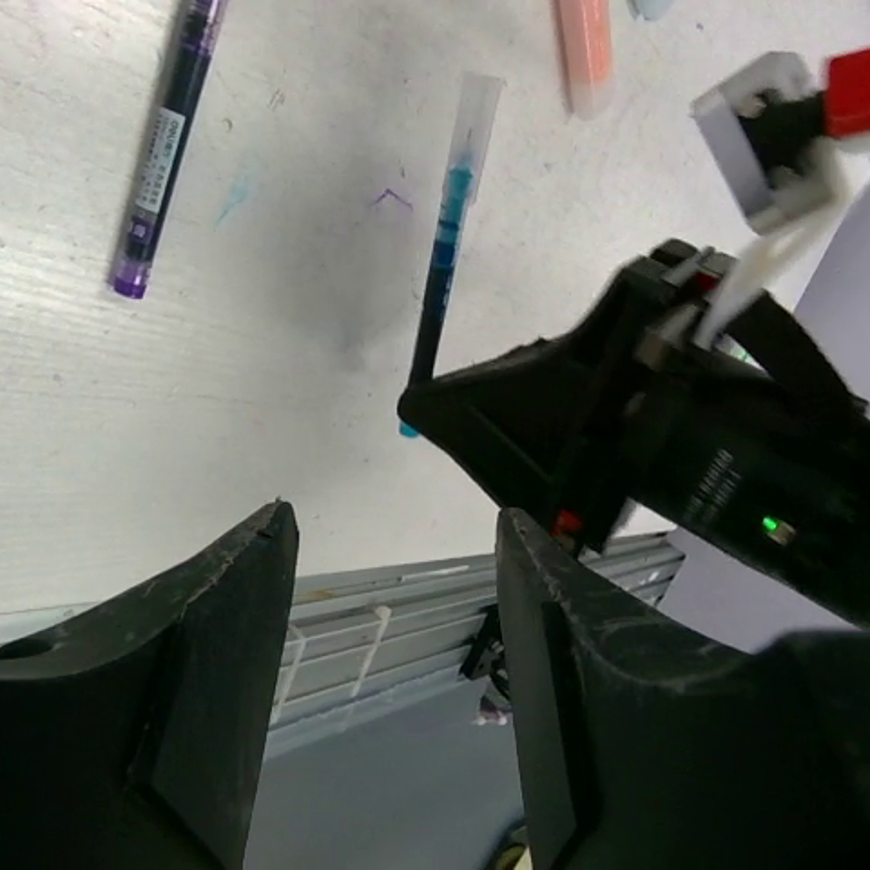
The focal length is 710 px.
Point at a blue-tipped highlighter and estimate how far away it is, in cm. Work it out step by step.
Position in the image: (479, 89)
Edges: (409, 385), (485, 76)
Size in the image = sqrt((485 - 409)**2 + (385 - 76)**2) = 318 px
True size ~ 13.3 cm
Depth = focal length * true size / size in the image = 710 * 13.3 / 318 = 29.7 cm
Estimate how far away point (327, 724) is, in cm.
46.1
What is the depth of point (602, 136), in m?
0.37
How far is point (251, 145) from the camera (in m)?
0.24
